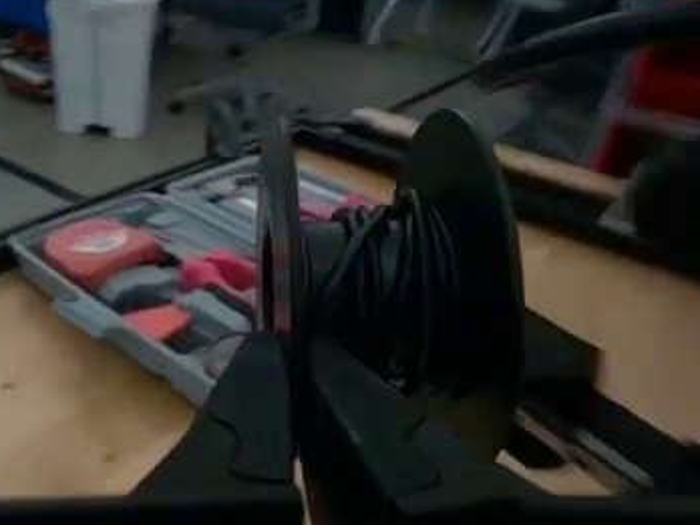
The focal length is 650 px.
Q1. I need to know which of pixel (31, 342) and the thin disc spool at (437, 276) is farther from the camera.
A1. Probably pixel (31, 342).

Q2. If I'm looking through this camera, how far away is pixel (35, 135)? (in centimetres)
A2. Roughly 250.5 cm.

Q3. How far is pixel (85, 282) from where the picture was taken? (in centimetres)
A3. 35.2 cm.

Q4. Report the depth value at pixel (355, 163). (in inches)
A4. Maybe 24.8 in.

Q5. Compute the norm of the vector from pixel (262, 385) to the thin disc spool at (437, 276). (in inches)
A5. 2.1 in

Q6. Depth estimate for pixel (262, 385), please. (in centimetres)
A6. Roughly 8.3 cm from the viewpoint.

